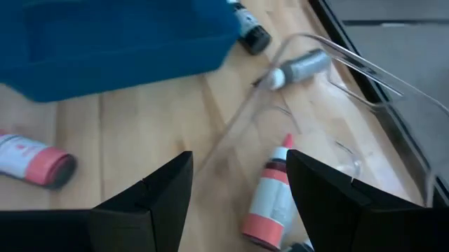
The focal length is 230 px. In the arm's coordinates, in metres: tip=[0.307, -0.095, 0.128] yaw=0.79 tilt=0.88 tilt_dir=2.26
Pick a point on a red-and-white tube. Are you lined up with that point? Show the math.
Red-and-white tube: pixel (266, 203)
Going straight down, the gripper lands at: (216, 211)
Gap right in the picture: about 0.042 m
Gap up in the picture: about 0.002 m
Picture right, in the arm's axes = (cos(yaw), sin(yaw)) = (cos(0.79), sin(0.79)) = (0.704, 0.710)
Picture up, in the arm's axes = (-sin(yaw), cos(yaw)) = (-0.710, 0.704)
Move = gap right * picture right + gap up * picture up = 0.042 * (0.704, 0.710) + 0.002 * (-0.710, 0.704) = (0.028, 0.031) m
Target = tip + move = (0.307, -0.095) + (0.028, 0.031) = (0.335, -0.064) m
Distance to move = sqrt(0.028^2 + 0.031^2) = 0.042 m
Lined up (within 0.02 m)? 0.042 >= 0.02, so no
